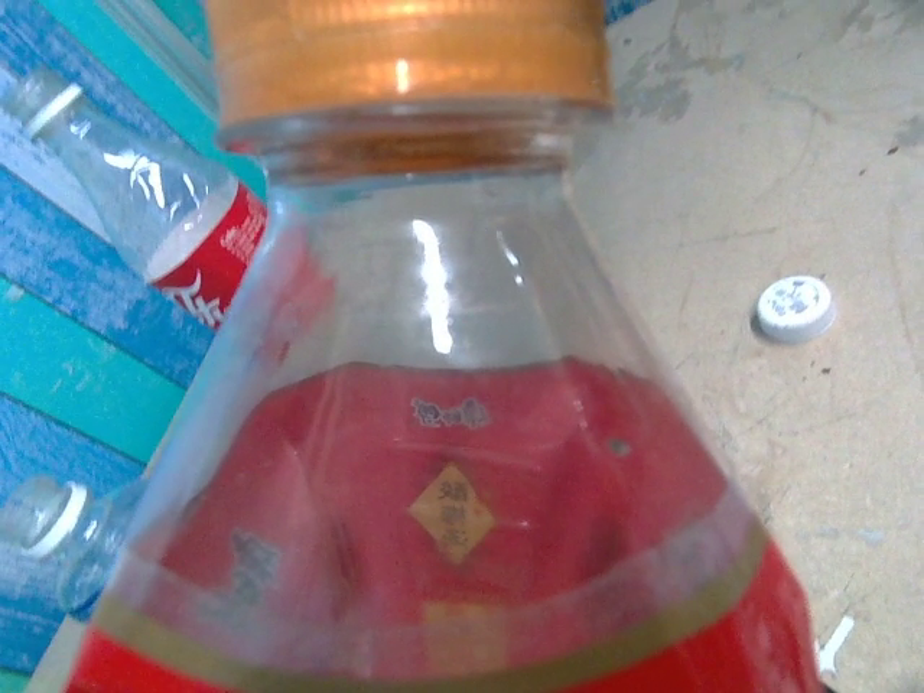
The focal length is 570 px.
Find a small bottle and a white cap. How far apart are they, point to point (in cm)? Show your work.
Small bottle: pixel (181, 220), depth ≈ 26.1 cm
White cap: pixel (797, 311), depth ≈ 24.4 cm
Gap in the image plane ≈ 28.1 cm
Depth gap = 26.1 − 24.4 = 1.7 cm
Total distance = √(gap in the image plane² + depth gap²) = √(28.1² + 1.7²) = 28.2 cm
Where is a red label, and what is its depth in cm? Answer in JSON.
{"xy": [204, 285], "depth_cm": 27.2}
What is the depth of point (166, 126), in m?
0.699
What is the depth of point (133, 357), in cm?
59.6
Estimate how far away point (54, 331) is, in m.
0.541
